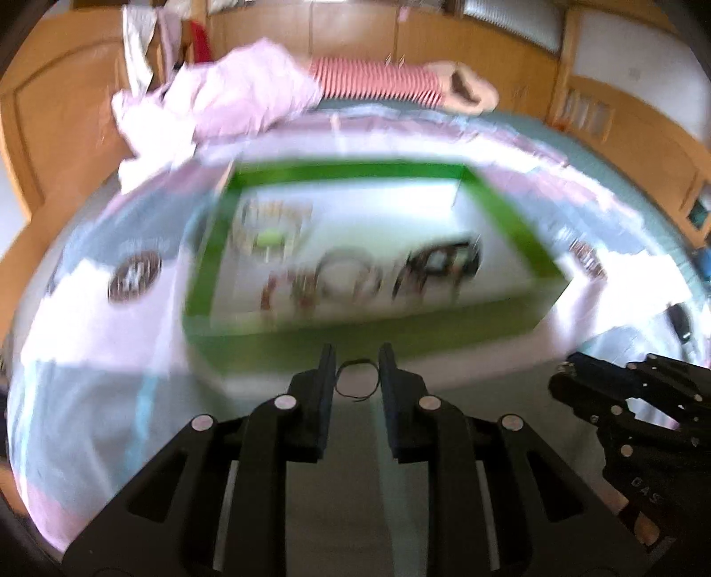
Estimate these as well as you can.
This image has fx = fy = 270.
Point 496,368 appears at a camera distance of 19.0 centimeters.
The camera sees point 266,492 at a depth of 4.4 centimeters.
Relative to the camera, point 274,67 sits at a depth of 53.8 centimeters.
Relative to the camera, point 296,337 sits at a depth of 14.4 centimeters.
